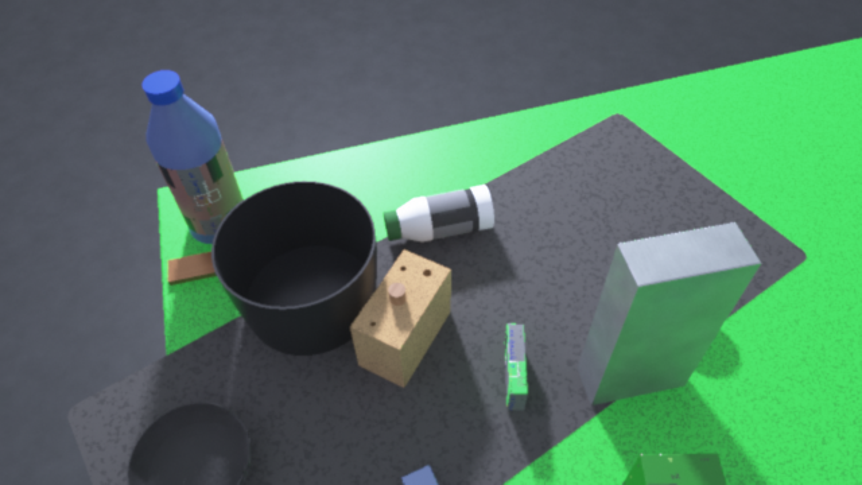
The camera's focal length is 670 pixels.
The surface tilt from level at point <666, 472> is 0°.
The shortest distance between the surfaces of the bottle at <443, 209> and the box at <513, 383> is 12 cm.
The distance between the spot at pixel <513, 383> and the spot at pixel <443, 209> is 19 cm.
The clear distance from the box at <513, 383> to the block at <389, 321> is 6 cm.
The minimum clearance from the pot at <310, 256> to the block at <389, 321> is 1 cm.
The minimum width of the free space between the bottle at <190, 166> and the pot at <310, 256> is 5 cm.
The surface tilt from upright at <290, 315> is 2°.
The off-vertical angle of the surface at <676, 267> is 90°.
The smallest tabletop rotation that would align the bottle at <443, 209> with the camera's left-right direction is 14°.
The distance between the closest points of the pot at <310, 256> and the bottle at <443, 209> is 3 cm.
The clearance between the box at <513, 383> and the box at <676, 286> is 5 cm.
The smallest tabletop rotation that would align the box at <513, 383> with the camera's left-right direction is 88°.
